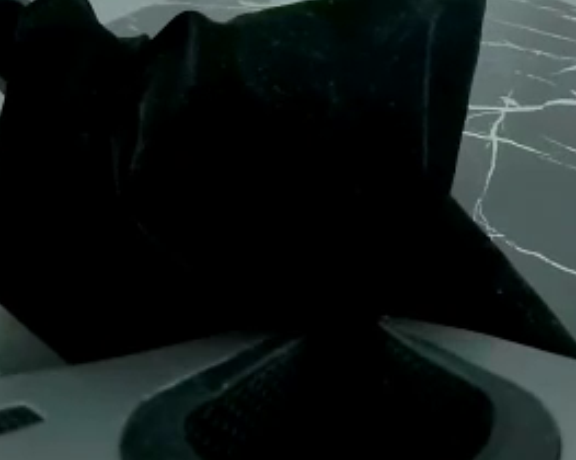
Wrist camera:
### In this image, is pixel column 504, row 82 over 8.1 centimeters away from the camera? Yes or no?
yes

### Checking: how far is pixel column 415, row 336 from my camera right now, in cm? Use a full sentence.
Pixel column 415, row 336 sits 9.4 centimeters from the camera.

### Pixel column 542, row 66 and pixel column 570, row 215: which one is nearer to the camera? Use a full sentence.
Weighing pixel column 542, row 66 against pixel column 570, row 215 for camera distance, the nearer is pixel column 570, row 215.

